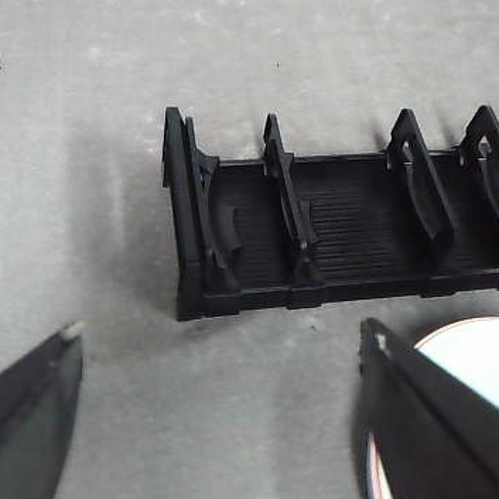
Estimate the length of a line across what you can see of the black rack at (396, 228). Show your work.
Real span ~ 12.3 cm
Opposite edges: (413, 113), (415, 292)
Span in the image = sqrt((415 - 413)**2 + (292 - 113)**2) = 179 px
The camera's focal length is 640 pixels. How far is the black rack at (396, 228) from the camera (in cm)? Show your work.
Depth = focal length * real span / span in the image = 640 * 12.3 / 179 = 44.0 cm
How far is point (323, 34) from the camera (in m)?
0.59
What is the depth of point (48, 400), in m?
0.10
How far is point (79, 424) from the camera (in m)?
0.38
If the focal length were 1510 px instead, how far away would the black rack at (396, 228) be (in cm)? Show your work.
Depth = focal length * real span / span in the image = 1510 * 12.3 / 179 = 103.8 cm
